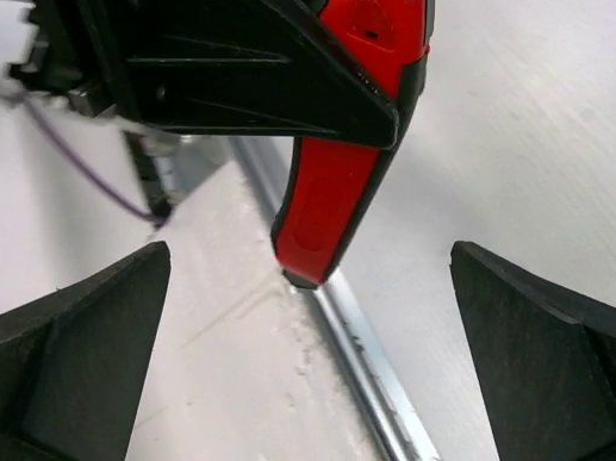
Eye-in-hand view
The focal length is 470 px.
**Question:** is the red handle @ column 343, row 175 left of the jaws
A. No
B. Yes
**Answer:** A

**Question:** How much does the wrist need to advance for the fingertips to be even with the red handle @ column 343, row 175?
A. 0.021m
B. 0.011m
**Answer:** A

